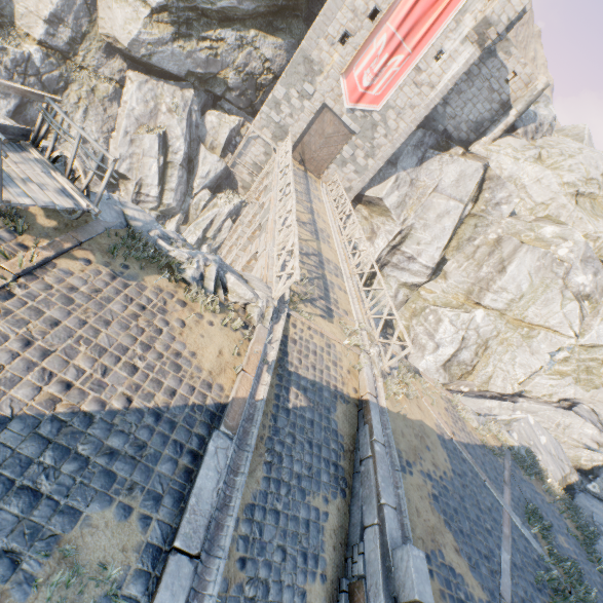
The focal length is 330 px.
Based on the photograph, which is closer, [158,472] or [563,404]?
[158,472]

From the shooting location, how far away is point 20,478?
11.1 feet

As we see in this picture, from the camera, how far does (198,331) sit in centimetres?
652

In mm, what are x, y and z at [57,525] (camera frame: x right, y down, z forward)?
(-2565, 2348, 3330)

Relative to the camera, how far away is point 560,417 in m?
18.0

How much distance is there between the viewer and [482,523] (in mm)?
8559

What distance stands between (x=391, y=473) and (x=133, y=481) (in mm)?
5617

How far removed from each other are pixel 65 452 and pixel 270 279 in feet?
21.3

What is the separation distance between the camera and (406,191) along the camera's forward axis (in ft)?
84.8

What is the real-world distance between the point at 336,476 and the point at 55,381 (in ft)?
18.8

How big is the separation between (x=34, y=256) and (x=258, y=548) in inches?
233

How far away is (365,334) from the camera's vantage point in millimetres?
11264

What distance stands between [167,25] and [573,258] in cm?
2925

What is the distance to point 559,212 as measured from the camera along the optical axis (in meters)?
24.8

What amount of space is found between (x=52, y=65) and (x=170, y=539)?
974 inches

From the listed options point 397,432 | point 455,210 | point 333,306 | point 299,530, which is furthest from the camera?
point 455,210

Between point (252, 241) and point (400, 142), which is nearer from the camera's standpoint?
point (252, 241)

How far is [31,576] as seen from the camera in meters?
2.99

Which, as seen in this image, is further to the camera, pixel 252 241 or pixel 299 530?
pixel 252 241

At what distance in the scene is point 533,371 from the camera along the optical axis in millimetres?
21008

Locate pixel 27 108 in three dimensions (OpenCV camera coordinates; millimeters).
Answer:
(-15107, -10609, 17694)

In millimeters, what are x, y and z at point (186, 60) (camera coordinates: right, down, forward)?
(-7070, -14752, 20052)

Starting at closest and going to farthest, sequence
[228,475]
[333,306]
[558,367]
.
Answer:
[228,475], [333,306], [558,367]
